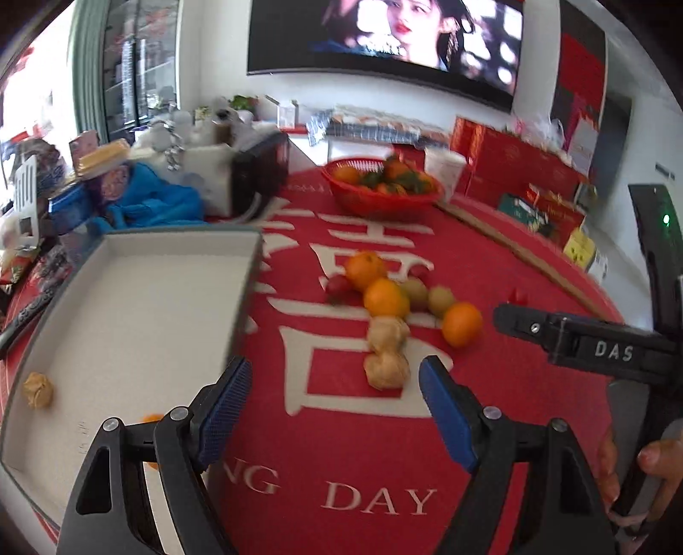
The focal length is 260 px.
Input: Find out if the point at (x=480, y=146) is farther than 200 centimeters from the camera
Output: no
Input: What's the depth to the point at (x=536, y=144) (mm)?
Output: about 1093 millimeters
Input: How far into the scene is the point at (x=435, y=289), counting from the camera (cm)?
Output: about 20.9 centimeters
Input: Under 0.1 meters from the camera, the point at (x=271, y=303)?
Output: no
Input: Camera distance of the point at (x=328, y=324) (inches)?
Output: about 8.0 inches
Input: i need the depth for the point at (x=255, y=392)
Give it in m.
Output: about 0.157 meters
